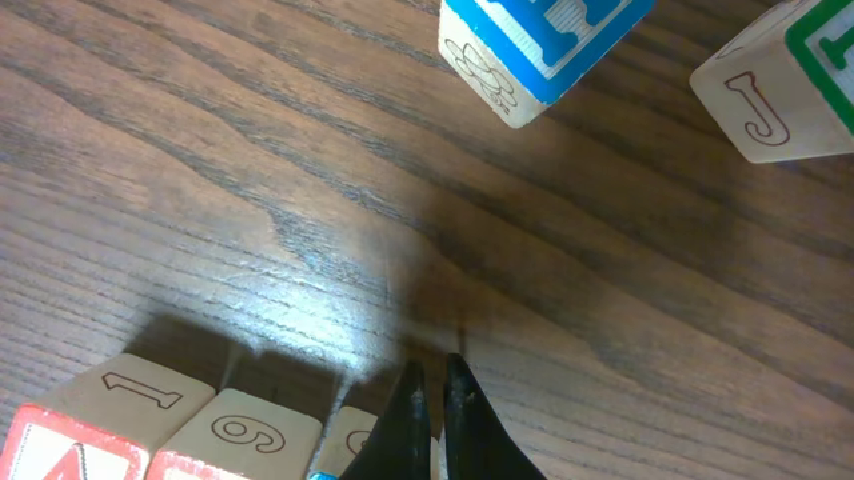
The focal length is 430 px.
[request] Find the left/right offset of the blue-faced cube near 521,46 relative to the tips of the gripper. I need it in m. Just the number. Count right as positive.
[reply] 0.019
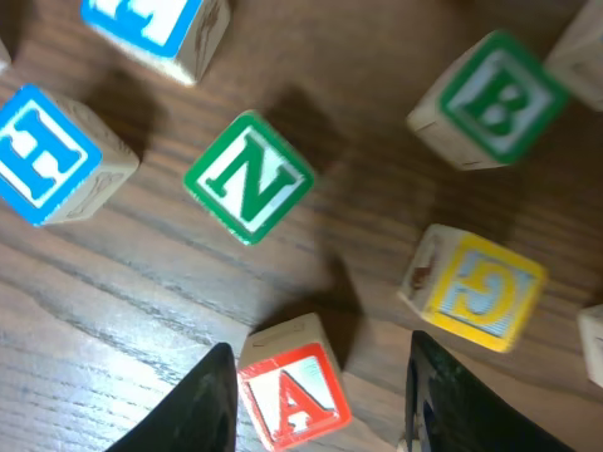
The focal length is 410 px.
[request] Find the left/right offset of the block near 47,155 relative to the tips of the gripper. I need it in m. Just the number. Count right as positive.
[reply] -0.076
